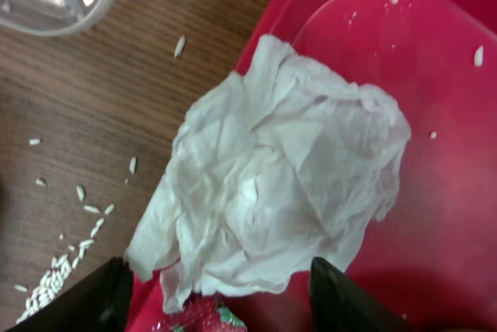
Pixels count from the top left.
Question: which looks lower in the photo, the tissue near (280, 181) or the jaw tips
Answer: the jaw tips

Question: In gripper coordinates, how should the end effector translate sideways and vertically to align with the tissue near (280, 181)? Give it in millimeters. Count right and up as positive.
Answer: [22, 21]

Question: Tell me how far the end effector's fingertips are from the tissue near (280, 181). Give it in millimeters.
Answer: 37

